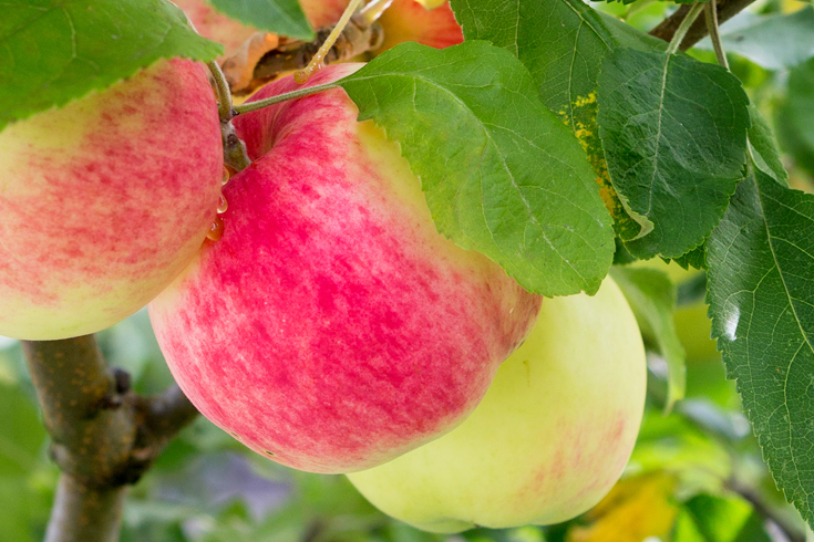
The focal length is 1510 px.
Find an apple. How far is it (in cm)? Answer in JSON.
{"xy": [335, 298], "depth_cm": 30.8}
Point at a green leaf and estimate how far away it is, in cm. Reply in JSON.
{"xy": [12, 19], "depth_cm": 27.9}
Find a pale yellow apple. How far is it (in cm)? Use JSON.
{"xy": [44, 196], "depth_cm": 28.8}
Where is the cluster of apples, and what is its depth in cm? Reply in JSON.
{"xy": [272, 256], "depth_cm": 31.0}
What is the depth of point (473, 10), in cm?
32.9
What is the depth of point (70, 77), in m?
0.271
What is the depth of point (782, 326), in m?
0.323
